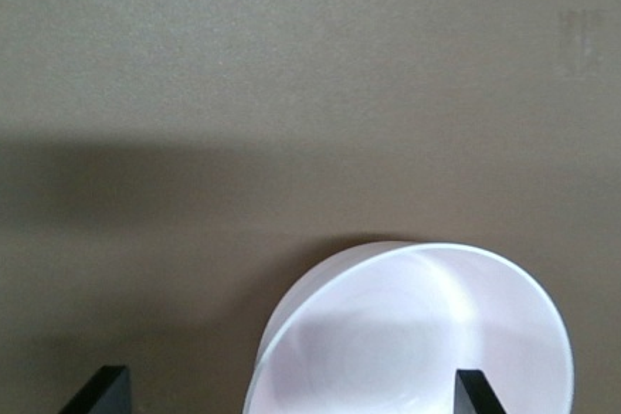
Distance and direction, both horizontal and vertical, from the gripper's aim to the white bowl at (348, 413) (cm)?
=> 1.8 cm to the right, 3.9 cm down
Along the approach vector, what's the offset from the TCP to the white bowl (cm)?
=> 5.2 cm
